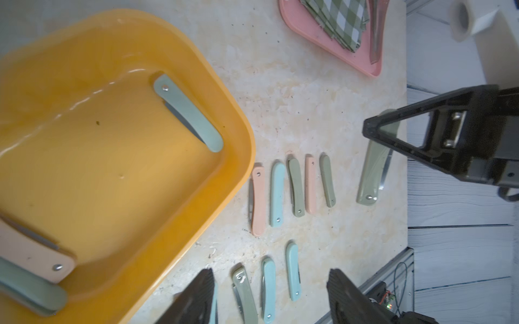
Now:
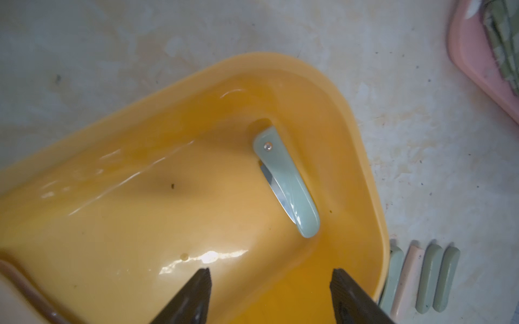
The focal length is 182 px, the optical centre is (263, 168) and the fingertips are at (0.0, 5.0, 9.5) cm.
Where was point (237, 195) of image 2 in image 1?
[153, 126]
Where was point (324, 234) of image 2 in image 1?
[228, 147]
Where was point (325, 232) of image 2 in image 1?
[228, 145]
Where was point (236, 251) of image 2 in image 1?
[164, 169]
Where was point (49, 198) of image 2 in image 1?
out of view
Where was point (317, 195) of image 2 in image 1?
[213, 119]
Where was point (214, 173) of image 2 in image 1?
[129, 112]
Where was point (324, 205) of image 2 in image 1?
[219, 124]
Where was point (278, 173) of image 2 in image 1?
[179, 107]
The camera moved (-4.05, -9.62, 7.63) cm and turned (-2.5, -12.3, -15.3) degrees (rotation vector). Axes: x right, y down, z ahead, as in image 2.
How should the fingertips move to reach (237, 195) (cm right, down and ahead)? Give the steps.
Same point in image 1: (153, 126)
Lens distortion: small
Without the rotation = (153, 126) rotated by (2.5, 12.3, 15.3) degrees = (214, 101)
Disparity in y = 101 − 195 = -94 px
Pixels from centre = 101 − 168 = -67 px
Depth = (focal length × move down − pixels from centre × move ahead) / disparity = (182 × (-9.62) − (-67) × 7.63) / (-94) = (-1750.84 − (-511.21)) / (-94) = -1239.63 / (-94) = 13.2 cm
Right of the camera ≈ -1.9 cm
Down from the camera ≈ 1.8 cm
Offset = (right, down, depth) − fingertips = (-1.9, 1.8, 13.2) − (0.0, 5.0, 9.5) = (-1.9, -3.2, 3.7) cm
Is that point where the fingertips would close? no
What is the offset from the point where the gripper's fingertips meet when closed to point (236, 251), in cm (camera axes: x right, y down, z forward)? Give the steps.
Same point in image 1: (164, 169)
Lens distortion: small
Without the rotation = (164, 169) rotated by (2.5, 12.3, 15.3) degrees = (213, 142)
Disparity in y = 142 − 251 = -109 px
Pixels from centre = 142 − 168 = -26 px
Depth = (focal length × move down − pixels from centre × move ahead) / disparity = (182 × (-9.62) − (-26) × 7.63) / (-109) = (-1750.84 − (-198.38)) / (-109) = -1552.46 / (-109) = 14.2 cm
Right of the camera ≈ -2.1 cm
Down from the camera ≈ 6.1 cm
Offset = (right, down, depth) − fingertips = (-2.1, 6.1, 14.2) − (0.0, 5.0, 9.5) = (-2.1, 1.1, 4.7) cm
Is that point where the fingertips would close? no
